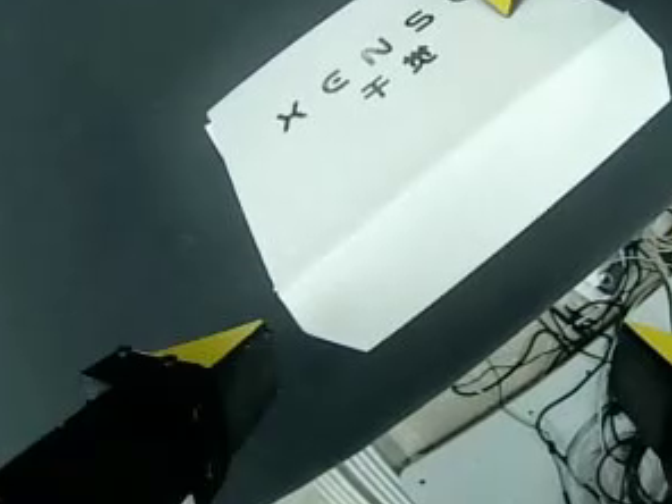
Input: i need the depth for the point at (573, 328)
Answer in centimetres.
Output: 92.2 centimetres
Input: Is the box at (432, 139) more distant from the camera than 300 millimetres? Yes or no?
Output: No
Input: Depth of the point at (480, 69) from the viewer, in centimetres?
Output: 18.7 centimetres
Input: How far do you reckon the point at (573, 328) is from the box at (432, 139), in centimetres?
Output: 89.3 centimetres
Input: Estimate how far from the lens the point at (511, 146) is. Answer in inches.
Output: 6.8 inches
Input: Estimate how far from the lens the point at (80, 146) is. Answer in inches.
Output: 13.8 inches
